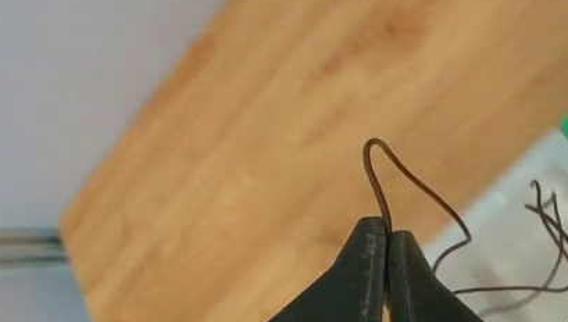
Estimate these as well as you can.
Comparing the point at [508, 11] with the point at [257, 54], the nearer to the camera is the point at [508, 11].
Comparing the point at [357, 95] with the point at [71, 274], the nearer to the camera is the point at [357, 95].
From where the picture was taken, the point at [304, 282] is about 45.9 centimeters away.
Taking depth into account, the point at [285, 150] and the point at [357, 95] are 7.9 centimeters apart.
